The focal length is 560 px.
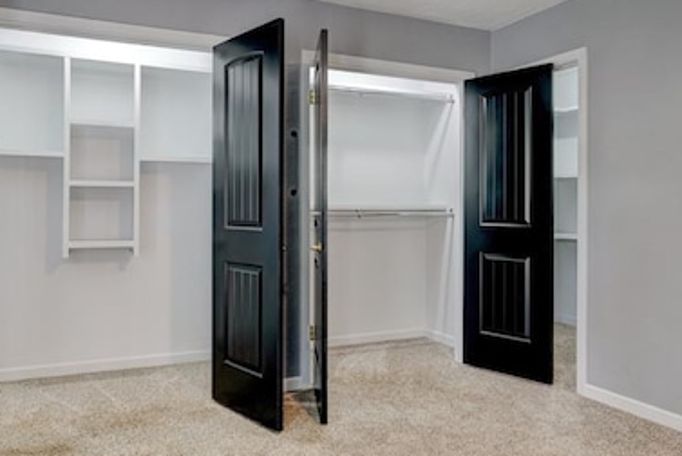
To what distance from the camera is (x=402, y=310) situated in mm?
4966

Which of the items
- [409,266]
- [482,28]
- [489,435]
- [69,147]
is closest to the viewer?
[489,435]

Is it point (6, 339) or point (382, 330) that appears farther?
point (382, 330)

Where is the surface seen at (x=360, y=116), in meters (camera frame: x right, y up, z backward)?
(0.16, 0.95, -4.73)

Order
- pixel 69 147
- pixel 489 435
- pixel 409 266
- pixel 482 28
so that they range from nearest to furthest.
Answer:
pixel 489 435 → pixel 69 147 → pixel 482 28 → pixel 409 266

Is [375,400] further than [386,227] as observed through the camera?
No

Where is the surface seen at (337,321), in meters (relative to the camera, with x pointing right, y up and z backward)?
(-0.05, -0.77, -4.67)

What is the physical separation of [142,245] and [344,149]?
182 centimetres

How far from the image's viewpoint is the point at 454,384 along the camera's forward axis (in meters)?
3.81

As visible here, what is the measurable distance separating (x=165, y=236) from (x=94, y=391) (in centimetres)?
119

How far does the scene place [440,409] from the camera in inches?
131

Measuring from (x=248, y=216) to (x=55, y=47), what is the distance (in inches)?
69.0

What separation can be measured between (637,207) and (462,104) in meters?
1.46

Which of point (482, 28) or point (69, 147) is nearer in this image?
point (69, 147)

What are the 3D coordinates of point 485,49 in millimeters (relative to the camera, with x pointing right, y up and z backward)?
(1079, 1352, -4267)

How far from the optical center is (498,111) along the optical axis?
13.2 feet

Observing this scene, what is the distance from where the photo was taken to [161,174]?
4032 mm

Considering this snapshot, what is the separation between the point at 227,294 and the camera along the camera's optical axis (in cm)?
324

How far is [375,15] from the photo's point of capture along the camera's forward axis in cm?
380

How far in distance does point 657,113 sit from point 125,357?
373 centimetres

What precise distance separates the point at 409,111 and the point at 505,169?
1232mm

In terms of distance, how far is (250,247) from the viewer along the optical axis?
305 cm

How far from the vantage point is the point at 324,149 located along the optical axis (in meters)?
2.94
